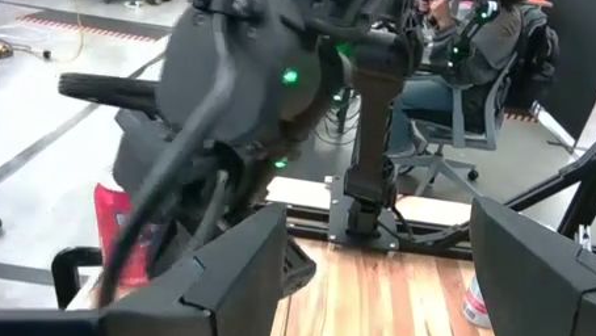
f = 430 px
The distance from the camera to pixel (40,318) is 3.8 cm.
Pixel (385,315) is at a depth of 64.2 cm.
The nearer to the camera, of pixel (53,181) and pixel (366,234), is pixel (366,234).
